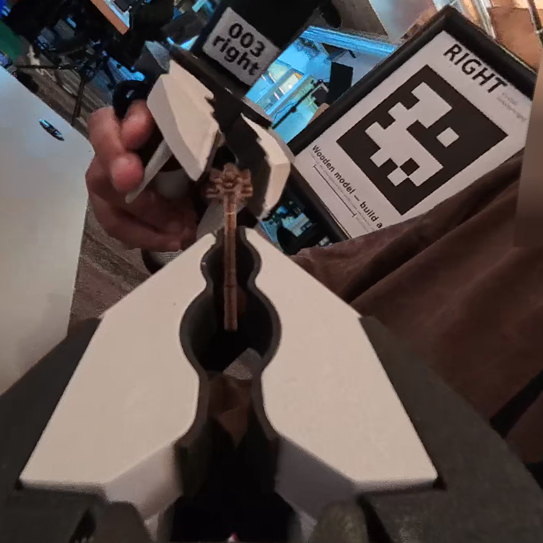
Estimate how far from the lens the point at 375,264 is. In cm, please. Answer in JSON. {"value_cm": 39.6}
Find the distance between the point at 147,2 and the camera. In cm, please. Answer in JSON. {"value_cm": 323.5}
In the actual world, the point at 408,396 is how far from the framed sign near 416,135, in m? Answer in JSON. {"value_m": 0.574}
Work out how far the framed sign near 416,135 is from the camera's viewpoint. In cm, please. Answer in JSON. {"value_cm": 59.1}
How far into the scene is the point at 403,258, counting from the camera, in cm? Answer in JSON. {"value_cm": 39.2}
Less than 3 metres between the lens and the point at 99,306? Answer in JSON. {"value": true}
